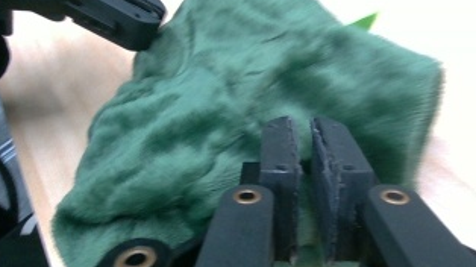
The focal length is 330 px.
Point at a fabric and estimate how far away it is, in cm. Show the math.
Location: (253, 58)
Opposite edges: (88, 147), (409, 51)
Span in the image = √((409 - 88)² + (147 - 51)²) = 335 px
Real span ≈ 12.6 cm
Distance = focal length × real span / span in the image = 330 × 12.6 / 335 = 12.4 cm
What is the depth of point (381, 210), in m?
0.06
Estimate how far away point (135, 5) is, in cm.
17.3
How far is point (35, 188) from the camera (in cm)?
20.7
